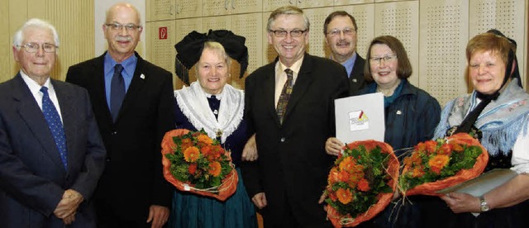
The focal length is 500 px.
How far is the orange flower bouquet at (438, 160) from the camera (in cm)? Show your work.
Edges: (399, 188), (484, 148)
Physical span ≈ 41.6 cm
Span in pixels = √((484 - 399)² + (188 - 148)²) = 94 px
Distance from the camera = focal length × physical span / span in pixels = 500 × 41.6 / 94 = 221.3 cm
